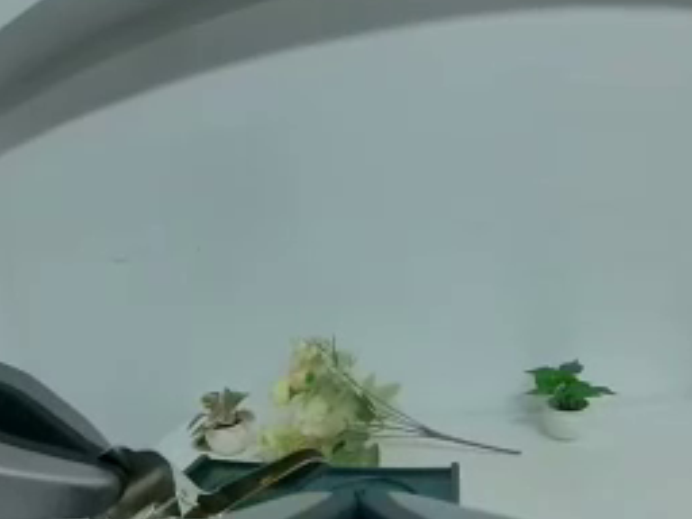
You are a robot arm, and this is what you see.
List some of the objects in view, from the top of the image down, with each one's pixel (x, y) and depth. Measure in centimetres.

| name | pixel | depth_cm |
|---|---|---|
| green potted plant | [566, 396] | 45.6 |
| small succulent plant | [223, 409] | 51.4 |
| white artificial flower | [312, 414] | 47.2 |
| green potted plant | [223, 425] | 50.6 |

